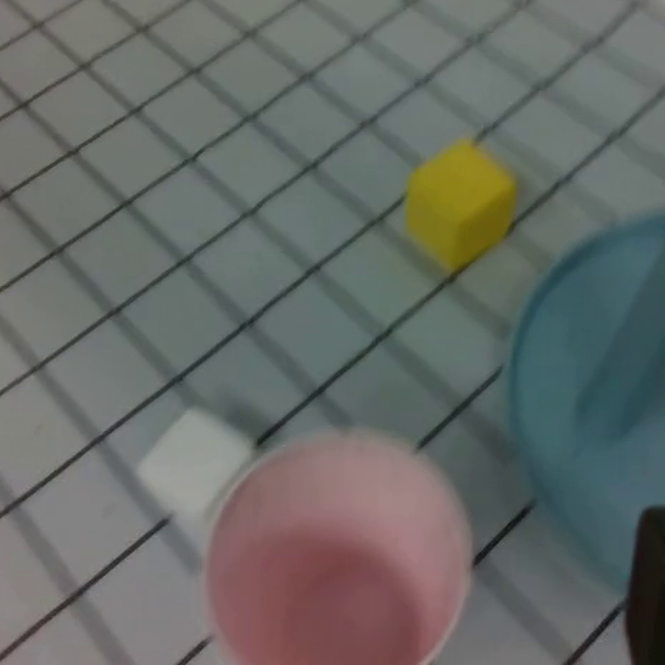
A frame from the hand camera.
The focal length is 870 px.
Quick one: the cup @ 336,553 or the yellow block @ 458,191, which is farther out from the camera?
yellow block
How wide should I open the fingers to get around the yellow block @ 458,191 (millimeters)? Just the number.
52
